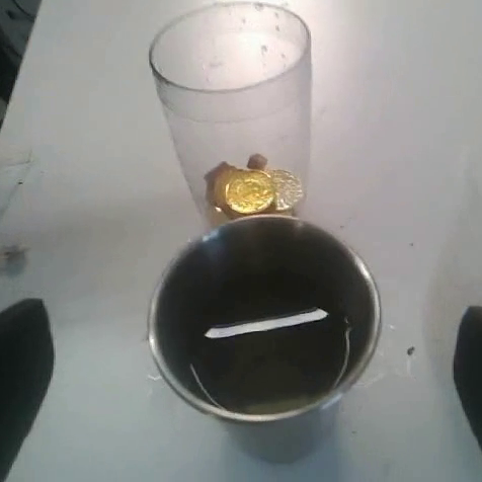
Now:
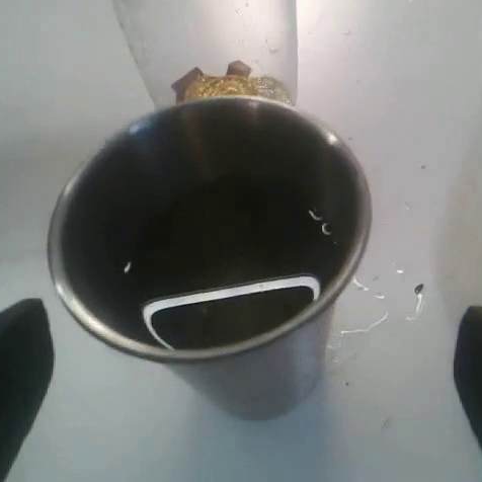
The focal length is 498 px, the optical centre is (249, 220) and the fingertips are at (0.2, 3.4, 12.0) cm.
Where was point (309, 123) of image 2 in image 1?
[341, 245]
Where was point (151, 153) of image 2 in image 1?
[216, 253]
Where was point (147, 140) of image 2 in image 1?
[214, 245]
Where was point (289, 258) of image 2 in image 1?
[312, 332]
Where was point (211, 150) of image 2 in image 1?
[258, 250]
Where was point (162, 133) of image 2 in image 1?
[225, 240]
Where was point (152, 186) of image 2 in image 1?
[214, 277]
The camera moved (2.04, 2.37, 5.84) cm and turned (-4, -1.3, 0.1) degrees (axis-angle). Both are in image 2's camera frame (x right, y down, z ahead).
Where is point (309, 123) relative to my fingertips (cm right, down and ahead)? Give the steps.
Match in image 1: (341, 245)
Lens distortion: small
With the camera's turn undone = (341, 245) rotated by (4, 1.3, -0.1) degrees = (353, 210)
Disparity in y = 210 - 123 = 87 px
Pixels from centre = 210 - 220 = -10 px
Depth = (focal length * move down - pixels from centre * move ahead) / disparity = (498 * 2.37 - (-10) * 5.84) / 87 = (1180.26 - (-58.4)) / 87 = 1238.66 / 87 = 14.2 cm
Right of the camera = (x - centre x) * depth / focal length = (309 - 249) * 14.2 / 498 = 1.7 cm
Down from the camera = (y - centre y) * depth / focal length = (123 - 220) * 14.2 / 498 = -2.8 cm
From the fingertips = (right, down, depth) - fingertips = (1.7, -2.8, 14.2) - (0.2, 3.4, 12.0) = (1.5, -6.2, 2.2) cm
Between the fingers? no
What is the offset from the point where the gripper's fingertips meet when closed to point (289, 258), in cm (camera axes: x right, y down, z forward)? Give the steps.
Match in image 1: (312, 332)
Lens distortion: small
With the camera's turn undone = (312, 332) rotated by (4, 1.3, -0.1) degrees = (323, 296)
Disparity in y = 296 - 258 = 38 px
Pixels from centre = 296 - 220 = 76 px
Depth = (focal length * move down - pixels from centre * move ahead) / disparity = (498 * 2.37 - 76 * 5.84) / 38 = (1180.26 - 443.84) / 38 = 736.42 / 38 = 19.4 cm
Right of the camera = (x - centre x) * depth / focal length = (289 - 249) * 19.4 / 498 = 1.6 cm
Down from the camera = (y - centre y) * depth / focal length = (258 - 220) * 19.4 / 498 = 1.5 cm
From the fingertips = (right, down, depth) - fingertips = (1.6, 1.5, 19.4) - (0.2, 3.4, 12.0) = (1.4, -1.9, 7.4) cm
Between the fingers? no
